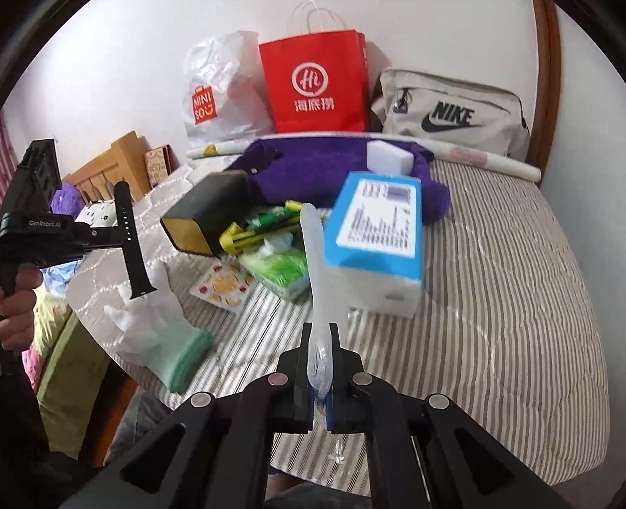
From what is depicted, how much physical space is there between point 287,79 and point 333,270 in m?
0.51

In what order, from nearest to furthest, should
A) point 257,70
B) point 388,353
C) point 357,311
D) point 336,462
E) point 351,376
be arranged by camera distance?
point 351,376, point 336,462, point 388,353, point 357,311, point 257,70

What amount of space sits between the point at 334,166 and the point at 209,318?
1.091 ft

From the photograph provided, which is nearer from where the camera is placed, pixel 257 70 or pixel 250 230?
pixel 250 230

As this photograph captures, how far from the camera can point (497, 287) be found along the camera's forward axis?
0.21 meters

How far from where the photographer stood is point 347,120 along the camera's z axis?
0.51 meters

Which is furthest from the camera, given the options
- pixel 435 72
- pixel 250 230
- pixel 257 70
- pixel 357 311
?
pixel 257 70

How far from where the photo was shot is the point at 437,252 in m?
0.26

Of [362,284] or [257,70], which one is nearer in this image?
[362,284]

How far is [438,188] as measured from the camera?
27.9 centimetres

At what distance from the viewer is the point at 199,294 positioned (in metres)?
0.25

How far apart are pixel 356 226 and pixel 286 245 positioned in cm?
7.4

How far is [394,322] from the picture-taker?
0.20 m

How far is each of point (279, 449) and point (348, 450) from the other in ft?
0.17

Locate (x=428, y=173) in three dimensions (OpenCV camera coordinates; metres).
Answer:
(0.174, -0.125, 0.330)

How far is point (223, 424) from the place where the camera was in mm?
59

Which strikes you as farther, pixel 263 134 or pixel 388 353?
pixel 263 134

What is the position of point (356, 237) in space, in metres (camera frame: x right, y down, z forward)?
(0.036, -0.014, 0.202)

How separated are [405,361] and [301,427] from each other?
147 mm

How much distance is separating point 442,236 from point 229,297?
258 mm

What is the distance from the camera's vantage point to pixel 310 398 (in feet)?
0.23

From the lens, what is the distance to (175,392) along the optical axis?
175 mm

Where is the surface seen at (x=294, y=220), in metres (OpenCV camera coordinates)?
(-0.019, -0.035, 0.251)
